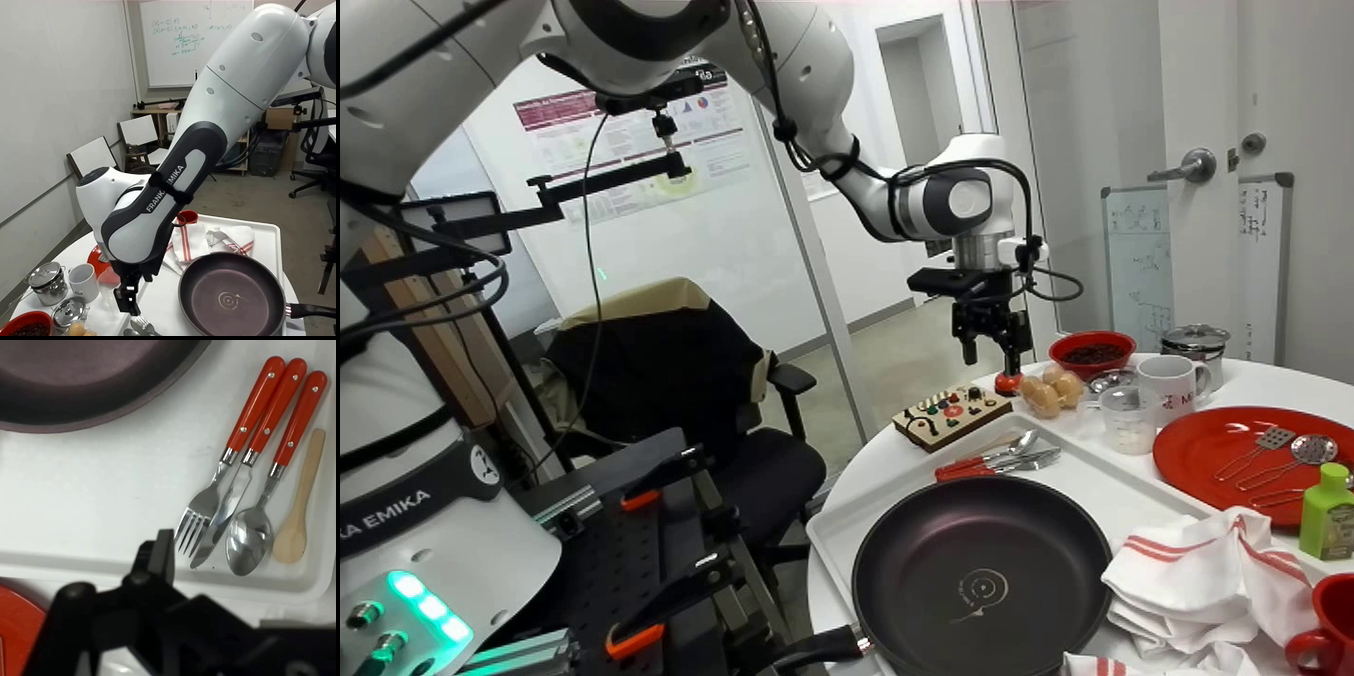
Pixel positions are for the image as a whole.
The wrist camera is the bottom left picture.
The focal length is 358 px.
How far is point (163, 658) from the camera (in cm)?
10.2
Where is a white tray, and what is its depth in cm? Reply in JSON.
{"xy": [84, 485], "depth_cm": 33.5}
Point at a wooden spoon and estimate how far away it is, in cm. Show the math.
Location: (303, 496)
Endpoints: (285, 563), (315, 429)
Apparent span = sqrt((315 - 285)^2 + (563 - 429)^2) = 137 px
Actual span: about 12.7 cm
Depth = focal length * actual span / apparent span = 358 * 12.7 / 137 = 33.2 cm
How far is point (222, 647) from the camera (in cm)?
8.0
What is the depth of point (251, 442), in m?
0.32
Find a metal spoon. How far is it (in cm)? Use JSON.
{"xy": [277, 470], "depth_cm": 31.9}
